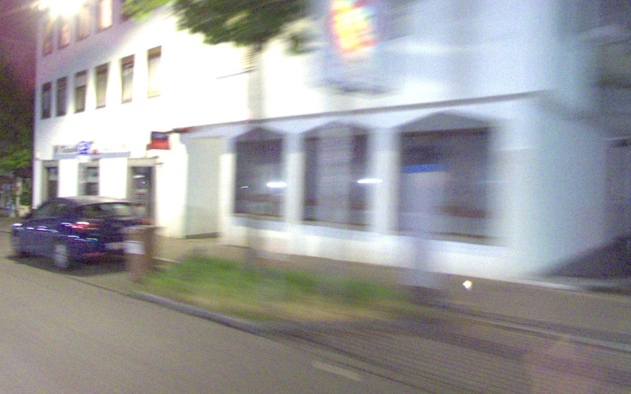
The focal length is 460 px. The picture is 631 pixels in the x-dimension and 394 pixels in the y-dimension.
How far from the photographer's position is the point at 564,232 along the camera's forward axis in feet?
29.1

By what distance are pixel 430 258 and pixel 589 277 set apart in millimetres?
4277

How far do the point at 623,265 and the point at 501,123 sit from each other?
10.00m

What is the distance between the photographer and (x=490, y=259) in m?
7.60

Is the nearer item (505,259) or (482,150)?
(505,259)

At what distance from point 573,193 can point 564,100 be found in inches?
109

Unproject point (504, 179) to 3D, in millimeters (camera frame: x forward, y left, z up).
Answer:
(7346, -3013, 277)

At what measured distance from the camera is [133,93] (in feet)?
52.6

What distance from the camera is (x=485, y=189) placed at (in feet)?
26.1

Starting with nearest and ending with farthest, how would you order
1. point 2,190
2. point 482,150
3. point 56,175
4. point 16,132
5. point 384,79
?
point 384,79 < point 482,150 < point 56,175 < point 16,132 < point 2,190

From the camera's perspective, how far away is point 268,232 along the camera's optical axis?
11205 millimetres

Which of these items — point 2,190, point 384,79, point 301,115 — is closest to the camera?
point 384,79

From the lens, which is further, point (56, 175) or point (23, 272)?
point (56, 175)

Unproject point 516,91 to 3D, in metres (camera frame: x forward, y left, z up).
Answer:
(6.77, -2.98, 1.51)

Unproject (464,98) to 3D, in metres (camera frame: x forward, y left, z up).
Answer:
(7.25, -2.36, 1.52)

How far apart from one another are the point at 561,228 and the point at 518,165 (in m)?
2.31

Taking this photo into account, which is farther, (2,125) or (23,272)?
(2,125)

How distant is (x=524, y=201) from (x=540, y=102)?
1605 mm

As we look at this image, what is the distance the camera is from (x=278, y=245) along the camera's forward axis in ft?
35.9

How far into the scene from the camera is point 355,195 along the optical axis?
9.61 meters

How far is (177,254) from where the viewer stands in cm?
1093

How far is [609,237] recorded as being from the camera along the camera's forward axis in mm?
12288

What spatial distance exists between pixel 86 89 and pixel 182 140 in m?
8.70
